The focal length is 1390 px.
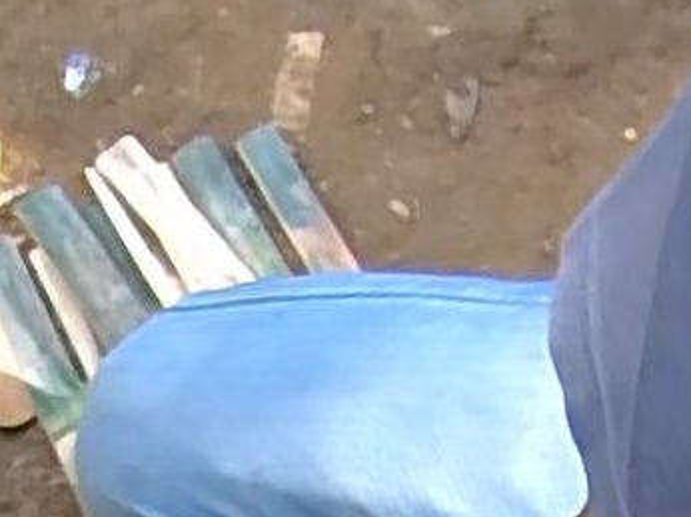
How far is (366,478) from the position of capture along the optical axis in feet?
2.01

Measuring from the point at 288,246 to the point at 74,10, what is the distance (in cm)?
23.6

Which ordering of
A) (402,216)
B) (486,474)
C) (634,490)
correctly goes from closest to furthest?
(634,490)
(486,474)
(402,216)

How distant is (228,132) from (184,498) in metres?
0.37

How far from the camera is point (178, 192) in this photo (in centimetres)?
93.0

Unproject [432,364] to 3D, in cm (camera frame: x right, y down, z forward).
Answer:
(3.9, 4.7, 62.2)

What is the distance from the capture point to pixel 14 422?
0.90 meters

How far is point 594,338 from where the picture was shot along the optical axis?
0.39 metres

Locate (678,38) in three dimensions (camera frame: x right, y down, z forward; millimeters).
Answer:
(241, -159, 1004)

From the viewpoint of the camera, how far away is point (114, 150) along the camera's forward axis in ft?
3.04

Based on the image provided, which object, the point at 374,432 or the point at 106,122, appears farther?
the point at 106,122

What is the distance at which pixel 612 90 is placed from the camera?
3.271ft

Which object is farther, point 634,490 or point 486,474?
point 486,474

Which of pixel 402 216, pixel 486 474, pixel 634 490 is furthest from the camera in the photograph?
pixel 402 216

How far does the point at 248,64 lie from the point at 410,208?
0.15 m

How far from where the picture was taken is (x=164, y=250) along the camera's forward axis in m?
0.92

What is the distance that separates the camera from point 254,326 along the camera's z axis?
664mm

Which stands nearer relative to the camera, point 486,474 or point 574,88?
point 486,474

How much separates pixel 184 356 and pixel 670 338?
36.3 centimetres

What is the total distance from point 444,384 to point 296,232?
0.34 metres

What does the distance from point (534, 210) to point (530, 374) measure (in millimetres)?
360

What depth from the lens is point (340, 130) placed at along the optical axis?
0.98 meters

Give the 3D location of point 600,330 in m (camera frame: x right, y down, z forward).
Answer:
(0.070, 0.020, 0.384)
